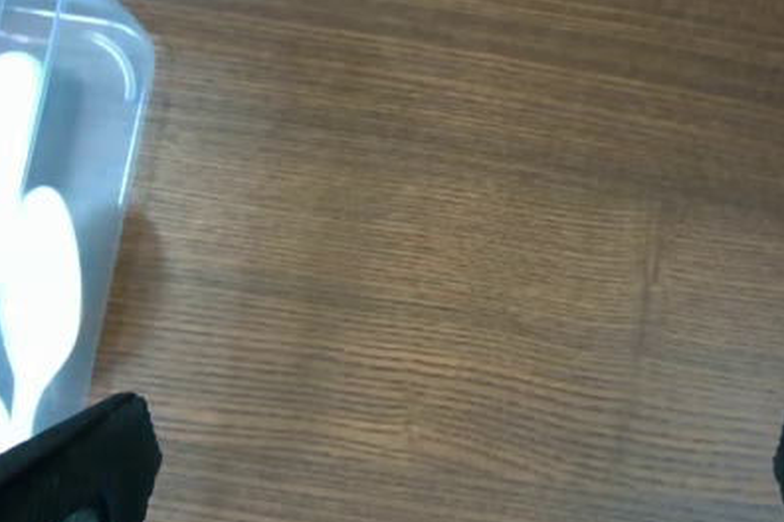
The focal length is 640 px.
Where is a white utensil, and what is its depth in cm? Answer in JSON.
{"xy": [42, 291], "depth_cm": 19.8}
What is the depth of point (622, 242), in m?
0.231
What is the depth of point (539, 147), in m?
0.234
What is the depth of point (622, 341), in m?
0.226
